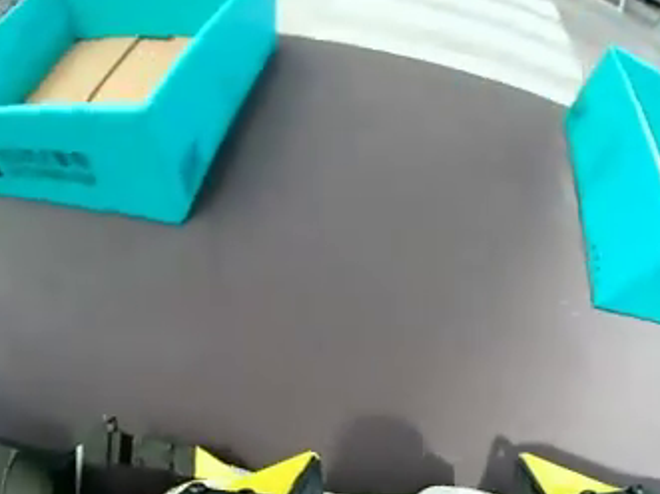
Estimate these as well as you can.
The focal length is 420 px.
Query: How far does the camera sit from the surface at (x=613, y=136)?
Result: about 36.9 centimetres
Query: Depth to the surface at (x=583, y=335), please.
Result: about 34.6 centimetres
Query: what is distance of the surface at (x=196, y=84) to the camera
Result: about 32.8 centimetres
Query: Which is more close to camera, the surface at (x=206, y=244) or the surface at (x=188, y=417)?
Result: the surface at (x=188, y=417)
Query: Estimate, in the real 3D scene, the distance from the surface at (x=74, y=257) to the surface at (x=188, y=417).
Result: about 19.7 centimetres
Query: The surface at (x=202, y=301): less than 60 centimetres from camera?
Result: yes
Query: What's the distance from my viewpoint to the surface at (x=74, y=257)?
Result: about 36.1 centimetres
